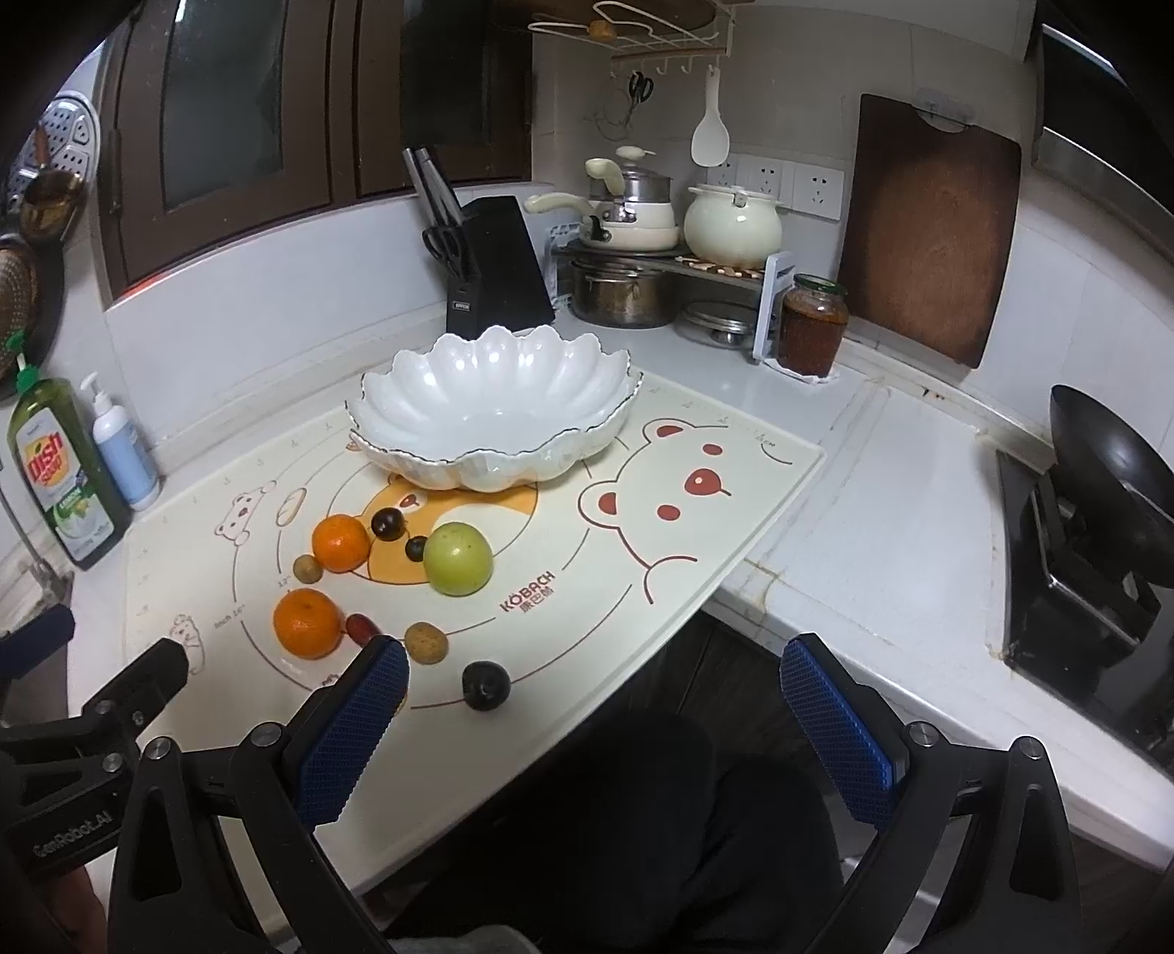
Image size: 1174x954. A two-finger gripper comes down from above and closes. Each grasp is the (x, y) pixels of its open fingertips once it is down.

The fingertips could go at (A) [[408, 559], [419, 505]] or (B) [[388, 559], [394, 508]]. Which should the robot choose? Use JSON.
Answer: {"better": "B", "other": "slips"}

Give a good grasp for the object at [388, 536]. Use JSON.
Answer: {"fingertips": [[392, 560], [405, 506]]}

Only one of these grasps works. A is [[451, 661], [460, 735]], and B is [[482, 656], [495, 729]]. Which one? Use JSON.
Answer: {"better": "B", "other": "slips"}

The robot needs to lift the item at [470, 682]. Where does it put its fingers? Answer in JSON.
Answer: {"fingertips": [[448, 705], [527, 678]]}

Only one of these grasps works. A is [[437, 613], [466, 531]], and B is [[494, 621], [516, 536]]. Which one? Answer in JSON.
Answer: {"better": "A", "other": "slips"}

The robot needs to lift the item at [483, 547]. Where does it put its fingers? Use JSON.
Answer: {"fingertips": [[409, 574], [513, 562]]}

